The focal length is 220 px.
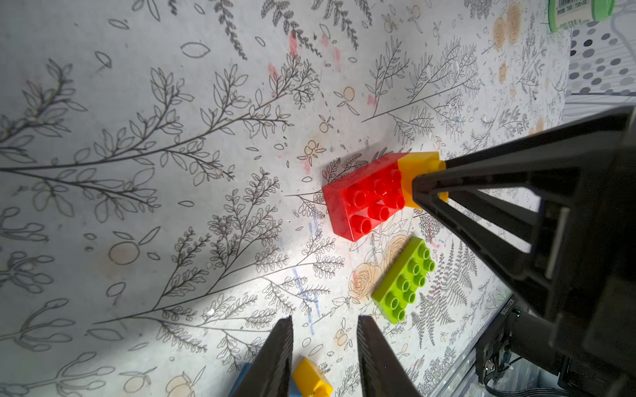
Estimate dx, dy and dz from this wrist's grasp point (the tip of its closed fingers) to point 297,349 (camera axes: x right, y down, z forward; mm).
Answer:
(-16, 38, 47)

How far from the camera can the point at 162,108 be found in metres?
0.089

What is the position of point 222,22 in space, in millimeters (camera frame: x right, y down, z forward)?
(-43, -72, 97)

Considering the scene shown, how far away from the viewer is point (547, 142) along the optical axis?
96mm

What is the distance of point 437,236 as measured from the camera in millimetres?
220

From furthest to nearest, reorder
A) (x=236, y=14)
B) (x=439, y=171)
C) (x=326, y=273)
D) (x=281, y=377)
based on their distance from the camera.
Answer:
(x=326, y=273) → (x=439, y=171) → (x=236, y=14) → (x=281, y=377)

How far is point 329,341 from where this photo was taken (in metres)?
0.156

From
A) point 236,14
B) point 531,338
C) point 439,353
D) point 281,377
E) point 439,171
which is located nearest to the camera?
point 281,377

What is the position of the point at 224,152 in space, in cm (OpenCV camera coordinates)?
(-4.5, -2.1, 10.4)

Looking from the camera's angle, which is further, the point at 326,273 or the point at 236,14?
the point at 326,273

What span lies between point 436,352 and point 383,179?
0.743 ft

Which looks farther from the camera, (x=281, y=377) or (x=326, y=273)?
(x=326, y=273)

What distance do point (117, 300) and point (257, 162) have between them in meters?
0.077

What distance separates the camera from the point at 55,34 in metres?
0.072

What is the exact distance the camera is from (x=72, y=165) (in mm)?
77

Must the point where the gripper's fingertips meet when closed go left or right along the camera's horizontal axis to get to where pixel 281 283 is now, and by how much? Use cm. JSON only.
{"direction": "left", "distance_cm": 2.4}

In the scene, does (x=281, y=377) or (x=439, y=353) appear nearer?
(x=281, y=377)

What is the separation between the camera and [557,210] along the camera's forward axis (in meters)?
0.077

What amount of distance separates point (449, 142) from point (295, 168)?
6.41 inches

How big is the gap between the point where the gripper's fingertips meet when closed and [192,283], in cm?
6.2

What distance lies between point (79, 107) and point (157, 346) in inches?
3.68

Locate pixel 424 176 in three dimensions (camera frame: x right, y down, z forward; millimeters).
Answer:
(58, -12, 127)

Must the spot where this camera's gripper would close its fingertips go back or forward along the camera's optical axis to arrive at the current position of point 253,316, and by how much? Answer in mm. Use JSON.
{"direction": "forward", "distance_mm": 27}

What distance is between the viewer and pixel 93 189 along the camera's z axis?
0.081m

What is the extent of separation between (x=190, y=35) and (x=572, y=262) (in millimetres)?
160

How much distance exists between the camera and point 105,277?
0.281ft

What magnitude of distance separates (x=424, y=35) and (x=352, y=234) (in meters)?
0.156
